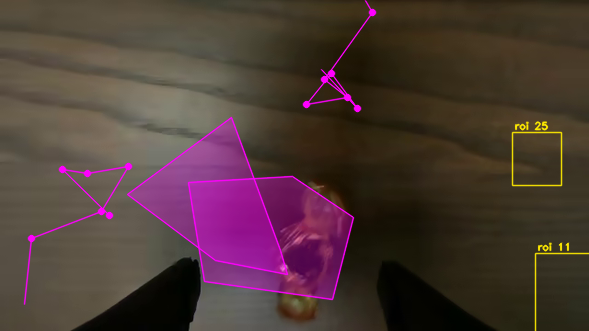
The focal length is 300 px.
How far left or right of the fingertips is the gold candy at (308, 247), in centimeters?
0.4 to the right
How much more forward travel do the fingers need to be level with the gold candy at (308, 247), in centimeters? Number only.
2.4
